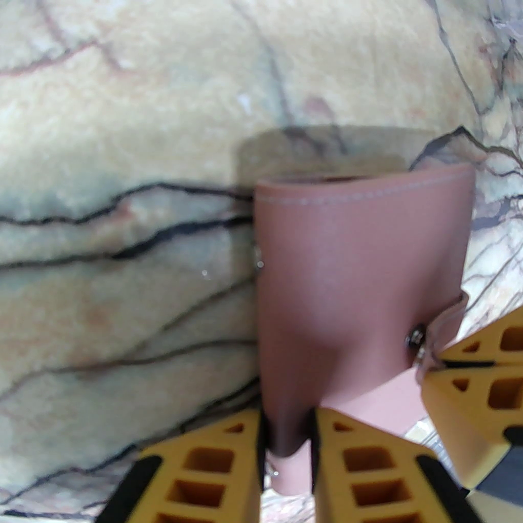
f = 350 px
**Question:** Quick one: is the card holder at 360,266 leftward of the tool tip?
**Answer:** No

